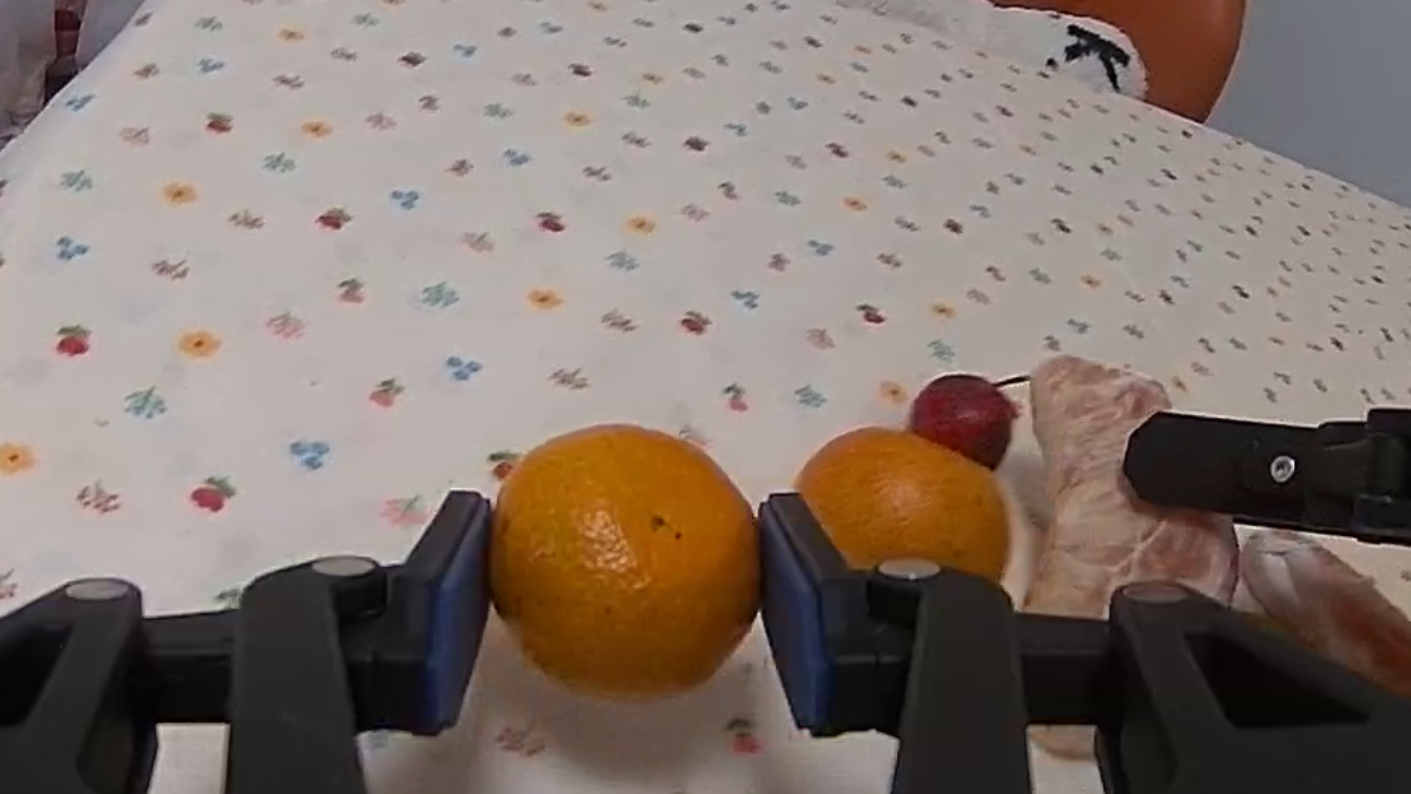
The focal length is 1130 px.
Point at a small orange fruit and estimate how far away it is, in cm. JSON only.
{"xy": [622, 541], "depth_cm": 13.6}
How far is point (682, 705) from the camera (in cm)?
18.5
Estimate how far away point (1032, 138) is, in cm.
44.1
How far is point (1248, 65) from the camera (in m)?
1.44
